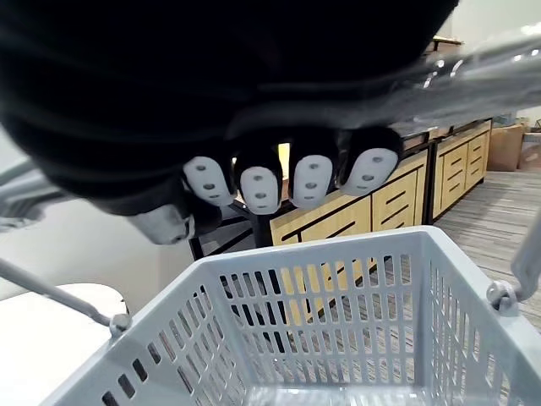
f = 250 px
1. Which is more close to camera, the point at (276, 335) or the point at (227, 171)?
The point at (227, 171)
2. the point at (97, 245) further than 46 centimeters from cam
Yes
3. Tell me how far into the scene the point at (181, 203) sits, measured from the camera.
7.9 centimeters
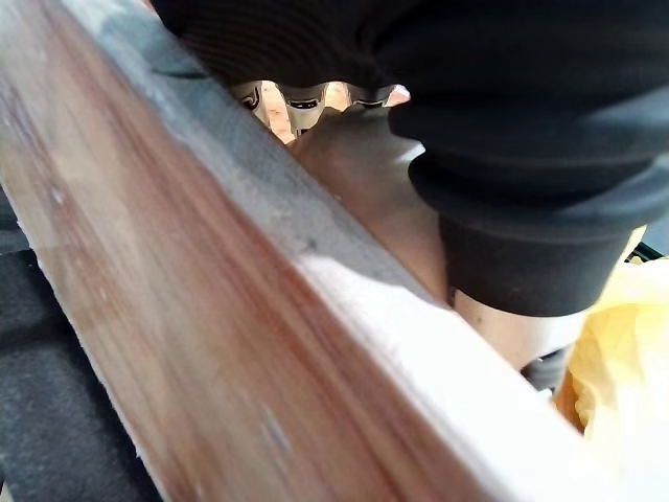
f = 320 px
4. Which is more close to camera, the point at (189, 220) or the point at (505, 378)?
The point at (505, 378)
5. the point at (248, 400) further than 6 centimeters from cam
Yes
6. Tell me how far into the scene the point at (442, 347) sits, measured from the camera.
4.7 centimeters
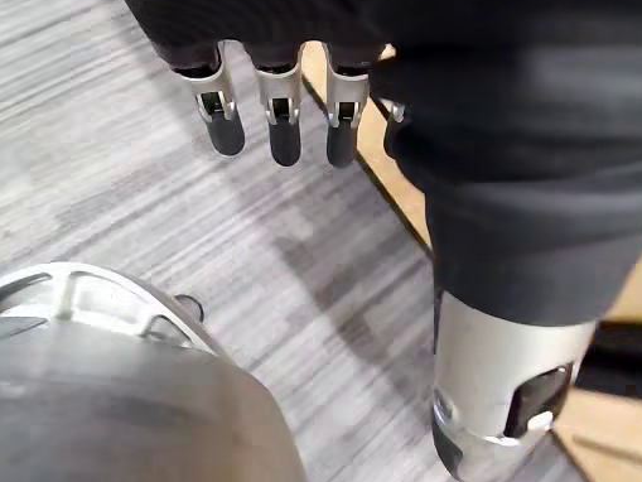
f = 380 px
7. Which is more close to camera, the point at (71, 454) or the point at (458, 181)?
The point at (458, 181)
8. the point at (442, 319) further than 10 centimeters from cam
No
9. Tell me how far into the scene the point at (344, 133) sits, measured from the camera.
18.5 centimeters
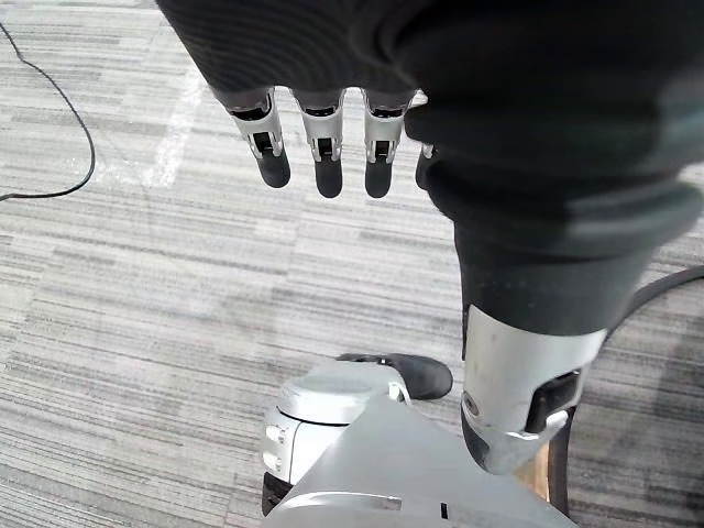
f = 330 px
10. Which is more close to camera, the point at (556, 486) or the point at (551, 404)?
The point at (551, 404)
11. the point at (682, 475) further than 37 centimeters from cam
Yes
12. Tell me how far into the scene the point at (399, 342) sits, measured from the camera.
54.4 centimeters
